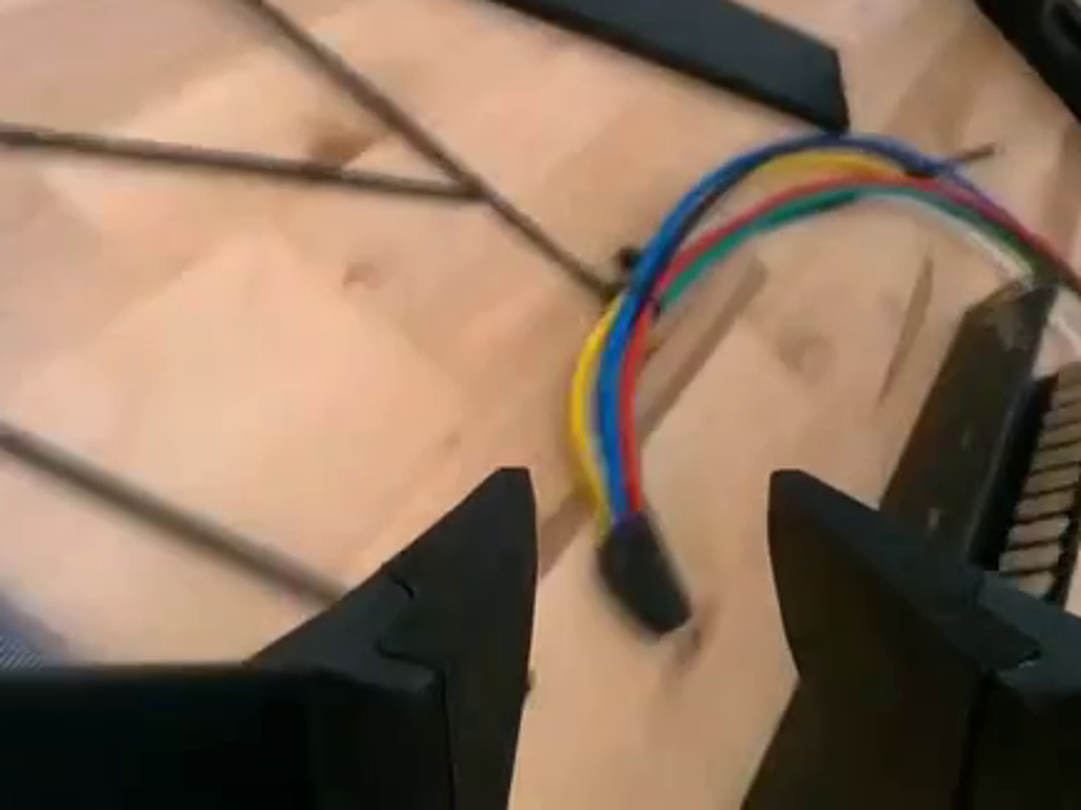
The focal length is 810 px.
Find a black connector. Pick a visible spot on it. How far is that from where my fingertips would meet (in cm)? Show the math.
Where the fingertips would meet: at (661, 512), depth ≈ 11.0 cm
Black connector: at (633, 559), depth ≈ 24.5 cm
Forward = object depth - fingertip depth = 24.5 - 11.0 = 13.5 cm
Right of the fingertips ≈ 0.4 cm
Down from the fingertips ≈ 3.8 cm
Distance = sqrt(forward^2 + right^2 + down^2) = sqrt(13.5^2 + 0.4^2 + 3.8^2) = 14.0 cm
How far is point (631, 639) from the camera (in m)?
0.245
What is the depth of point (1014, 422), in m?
0.308
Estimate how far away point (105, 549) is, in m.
0.188
